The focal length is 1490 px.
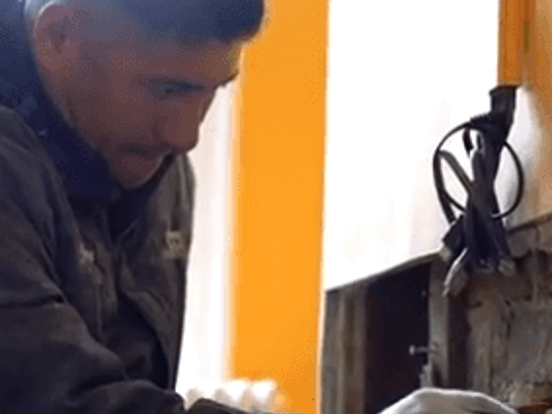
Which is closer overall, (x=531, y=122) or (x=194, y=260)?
(x=531, y=122)

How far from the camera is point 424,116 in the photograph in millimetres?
1876

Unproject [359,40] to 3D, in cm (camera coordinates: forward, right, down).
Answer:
(239, 13, -27)

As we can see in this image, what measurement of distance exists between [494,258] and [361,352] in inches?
29.7

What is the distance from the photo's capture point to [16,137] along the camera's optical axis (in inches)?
55.7

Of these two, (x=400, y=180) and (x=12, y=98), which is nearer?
(x=12, y=98)

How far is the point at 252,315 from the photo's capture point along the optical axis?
10.4ft

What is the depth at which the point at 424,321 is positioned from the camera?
2119 millimetres

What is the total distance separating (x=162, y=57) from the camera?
57.4 inches

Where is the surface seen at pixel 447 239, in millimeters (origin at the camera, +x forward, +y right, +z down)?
(1538, 178, 33)

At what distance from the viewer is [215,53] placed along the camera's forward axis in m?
1.48

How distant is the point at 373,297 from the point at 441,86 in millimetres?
502

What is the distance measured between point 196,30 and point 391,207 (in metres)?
0.63

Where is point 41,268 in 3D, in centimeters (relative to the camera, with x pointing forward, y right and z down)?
(135, -21, 5)

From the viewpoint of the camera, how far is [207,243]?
322 cm

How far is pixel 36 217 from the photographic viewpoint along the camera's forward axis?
1379 mm

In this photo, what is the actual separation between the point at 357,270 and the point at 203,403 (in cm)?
88

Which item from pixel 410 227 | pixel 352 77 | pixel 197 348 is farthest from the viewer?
pixel 197 348

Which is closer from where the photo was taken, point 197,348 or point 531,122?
point 531,122

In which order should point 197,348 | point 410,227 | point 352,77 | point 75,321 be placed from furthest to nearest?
point 197,348
point 352,77
point 410,227
point 75,321

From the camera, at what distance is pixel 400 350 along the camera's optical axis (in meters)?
2.18

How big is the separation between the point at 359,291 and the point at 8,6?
88 cm

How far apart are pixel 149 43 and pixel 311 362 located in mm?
1780
